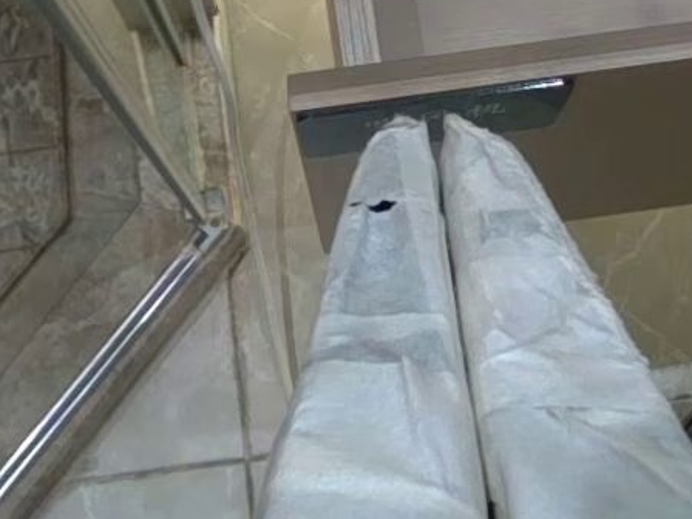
What's the camera's distance to the surface at x=681, y=102? Reply in plain English.
I'd estimate 0.166 meters.
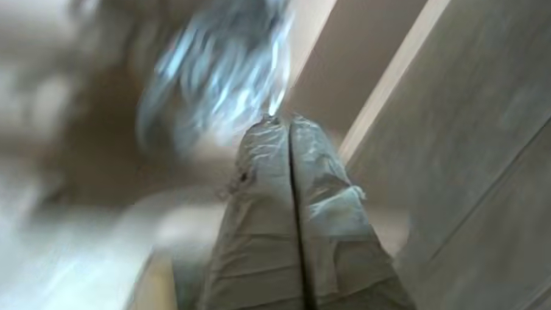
What's the camera's distance to the surface at x=454, y=229? Reply in plain English.
I'd estimate 0.353 meters.
